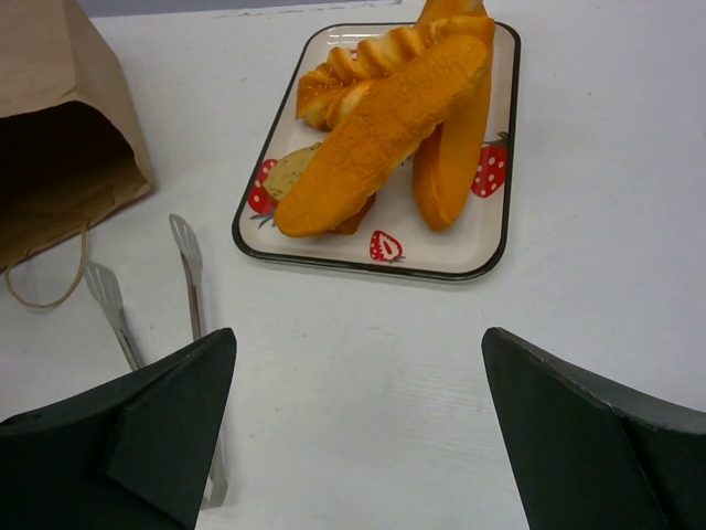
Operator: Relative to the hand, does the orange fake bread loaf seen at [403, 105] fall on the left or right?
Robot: Right.
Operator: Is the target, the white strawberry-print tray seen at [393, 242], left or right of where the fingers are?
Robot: Right.
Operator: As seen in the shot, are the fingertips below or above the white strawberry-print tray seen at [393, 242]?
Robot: Below.
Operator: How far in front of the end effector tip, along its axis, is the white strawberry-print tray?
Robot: Approx. 8.0 inches.
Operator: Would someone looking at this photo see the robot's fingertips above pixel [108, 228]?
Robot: No.
